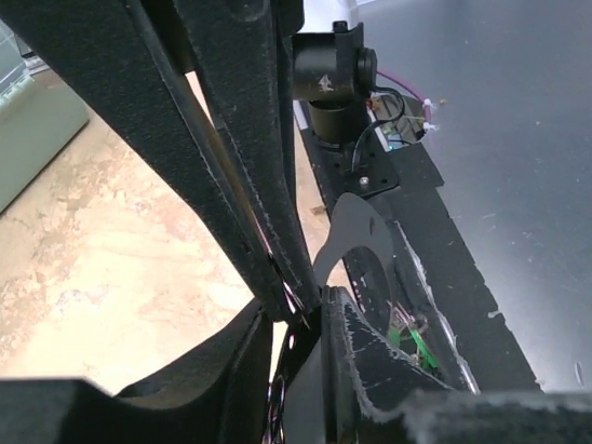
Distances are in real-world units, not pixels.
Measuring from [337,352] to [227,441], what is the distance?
0.093 ft

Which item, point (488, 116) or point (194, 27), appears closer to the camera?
point (194, 27)

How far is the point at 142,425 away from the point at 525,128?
534mm

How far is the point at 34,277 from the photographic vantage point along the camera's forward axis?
51.4cm

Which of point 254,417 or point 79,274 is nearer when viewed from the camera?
point 254,417

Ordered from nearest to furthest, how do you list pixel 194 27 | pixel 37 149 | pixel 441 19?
1. pixel 194 27
2. pixel 37 149
3. pixel 441 19

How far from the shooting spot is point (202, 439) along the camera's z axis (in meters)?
0.069

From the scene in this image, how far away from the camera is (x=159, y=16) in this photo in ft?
0.263

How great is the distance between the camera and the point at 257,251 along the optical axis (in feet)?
0.348

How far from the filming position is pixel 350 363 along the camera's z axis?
93 mm

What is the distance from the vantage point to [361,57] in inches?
16.19

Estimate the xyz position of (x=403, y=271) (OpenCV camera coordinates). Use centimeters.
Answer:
(10.0, 4.6, 42.4)

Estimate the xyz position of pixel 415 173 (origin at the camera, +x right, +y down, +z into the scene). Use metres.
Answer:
(0.127, -0.051, 0.484)

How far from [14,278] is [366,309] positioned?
1.252 feet

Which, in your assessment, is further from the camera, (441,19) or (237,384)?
(441,19)

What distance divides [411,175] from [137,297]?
305mm

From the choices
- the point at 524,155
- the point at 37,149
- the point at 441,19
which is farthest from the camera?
the point at 441,19

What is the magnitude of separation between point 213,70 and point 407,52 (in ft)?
1.912

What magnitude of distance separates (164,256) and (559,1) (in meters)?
0.616

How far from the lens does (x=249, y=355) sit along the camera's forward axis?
10.7cm

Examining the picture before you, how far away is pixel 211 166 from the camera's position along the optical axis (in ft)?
0.307

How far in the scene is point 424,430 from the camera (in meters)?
0.038

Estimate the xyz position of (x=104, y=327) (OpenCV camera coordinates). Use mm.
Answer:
(-184, 102, 460)
